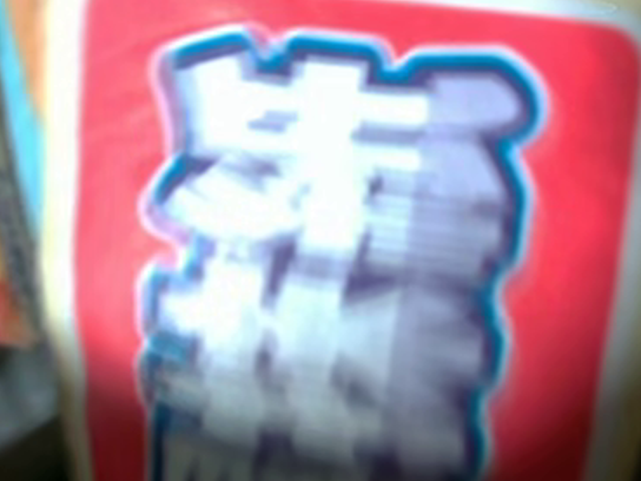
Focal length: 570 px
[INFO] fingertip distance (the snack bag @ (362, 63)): 5.9 cm.
